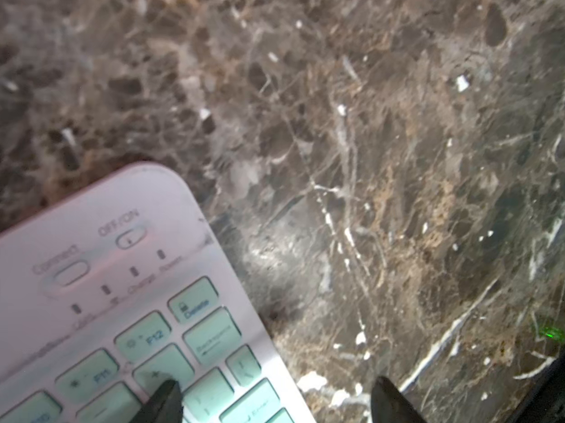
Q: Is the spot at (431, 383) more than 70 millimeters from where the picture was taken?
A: yes
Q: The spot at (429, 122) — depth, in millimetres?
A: 130
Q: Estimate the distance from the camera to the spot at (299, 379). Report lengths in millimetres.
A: 121
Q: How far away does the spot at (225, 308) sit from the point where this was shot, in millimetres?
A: 99
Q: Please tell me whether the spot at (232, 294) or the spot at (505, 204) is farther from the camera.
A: spot at (505, 204)
